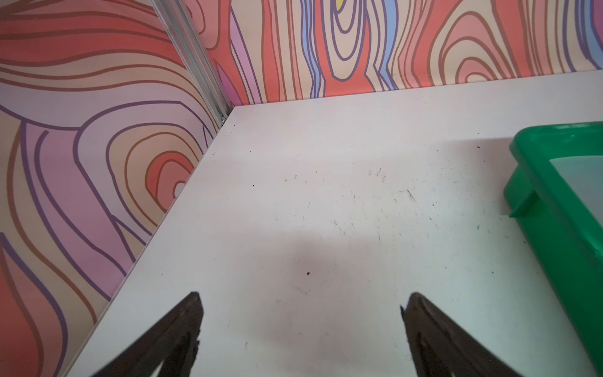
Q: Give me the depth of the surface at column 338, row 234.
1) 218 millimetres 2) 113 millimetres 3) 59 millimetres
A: 1) 218 millimetres
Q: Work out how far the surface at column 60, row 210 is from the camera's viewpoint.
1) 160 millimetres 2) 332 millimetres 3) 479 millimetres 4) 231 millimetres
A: 4) 231 millimetres
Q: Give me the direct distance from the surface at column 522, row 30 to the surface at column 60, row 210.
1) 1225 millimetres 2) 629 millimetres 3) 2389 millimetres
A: 2) 629 millimetres
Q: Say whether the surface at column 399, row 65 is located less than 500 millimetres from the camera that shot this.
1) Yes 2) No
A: 1) Yes
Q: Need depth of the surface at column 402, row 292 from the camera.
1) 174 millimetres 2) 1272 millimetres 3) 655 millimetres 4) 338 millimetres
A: 1) 174 millimetres
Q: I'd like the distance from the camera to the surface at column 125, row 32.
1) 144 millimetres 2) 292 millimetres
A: 2) 292 millimetres
